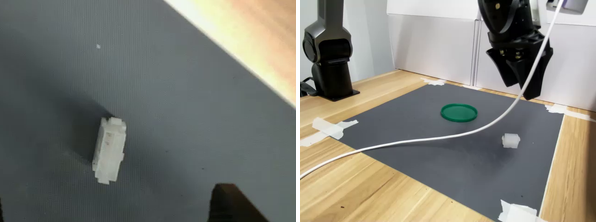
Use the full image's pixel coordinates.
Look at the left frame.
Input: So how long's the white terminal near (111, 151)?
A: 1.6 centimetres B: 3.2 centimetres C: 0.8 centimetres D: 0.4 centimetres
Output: B
